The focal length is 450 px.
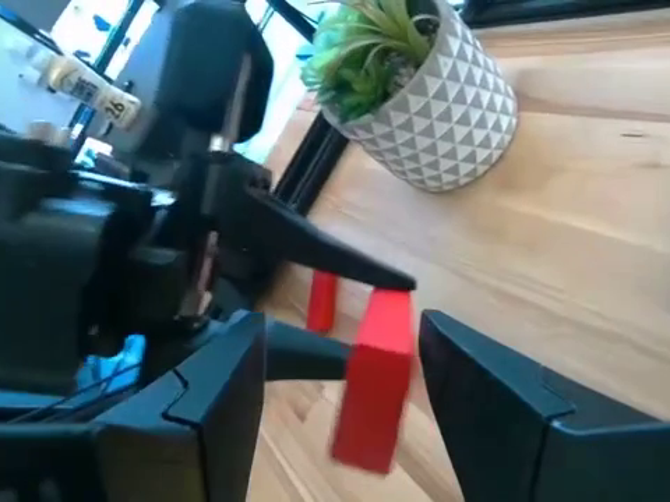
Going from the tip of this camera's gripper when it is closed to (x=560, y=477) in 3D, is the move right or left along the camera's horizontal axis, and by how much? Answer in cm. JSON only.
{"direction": "right", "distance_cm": 2.6}

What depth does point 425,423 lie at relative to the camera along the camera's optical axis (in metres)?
0.360

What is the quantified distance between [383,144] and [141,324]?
273 mm

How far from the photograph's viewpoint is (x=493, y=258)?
15.01 inches

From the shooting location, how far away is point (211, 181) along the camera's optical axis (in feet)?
0.540

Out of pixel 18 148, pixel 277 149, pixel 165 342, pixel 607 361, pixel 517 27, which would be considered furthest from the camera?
pixel 277 149

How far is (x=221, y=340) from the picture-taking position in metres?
0.086

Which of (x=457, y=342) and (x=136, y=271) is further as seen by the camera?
(x=136, y=271)

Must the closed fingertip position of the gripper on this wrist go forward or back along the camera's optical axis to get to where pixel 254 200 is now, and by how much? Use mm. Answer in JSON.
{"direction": "forward", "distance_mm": 63}

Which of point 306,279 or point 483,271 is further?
point 306,279

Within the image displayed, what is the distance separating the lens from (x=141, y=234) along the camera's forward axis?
0.166 meters

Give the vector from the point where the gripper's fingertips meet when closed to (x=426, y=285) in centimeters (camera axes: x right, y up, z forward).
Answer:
(7.9, -1.2, 30.6)

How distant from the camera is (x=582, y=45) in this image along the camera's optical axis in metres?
0.406

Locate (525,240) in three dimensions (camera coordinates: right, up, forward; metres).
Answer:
(0.150, 0.008, 0.368)

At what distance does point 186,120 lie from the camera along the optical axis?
0.161m

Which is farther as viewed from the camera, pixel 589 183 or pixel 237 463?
pixel 589 183

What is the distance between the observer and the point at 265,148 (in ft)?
2.468

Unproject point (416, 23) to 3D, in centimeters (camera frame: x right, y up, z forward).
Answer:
(6.1, 17.2, 34.4)

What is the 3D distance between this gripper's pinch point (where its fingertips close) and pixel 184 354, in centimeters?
8.0

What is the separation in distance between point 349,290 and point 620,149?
0.263 m

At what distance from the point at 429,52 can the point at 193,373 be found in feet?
1.094

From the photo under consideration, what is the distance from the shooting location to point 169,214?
168 mm

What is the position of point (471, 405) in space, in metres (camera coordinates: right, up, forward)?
(0.024, -0.027, 0.081)

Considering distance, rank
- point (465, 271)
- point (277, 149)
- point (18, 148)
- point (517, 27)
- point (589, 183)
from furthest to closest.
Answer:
point (277, 149) → point (517, 27) → point (465, 271) → point (589, 183) → point (18, 148)

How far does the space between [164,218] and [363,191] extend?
1.247ft

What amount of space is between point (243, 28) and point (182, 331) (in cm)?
11.4

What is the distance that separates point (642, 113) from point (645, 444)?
0.377m
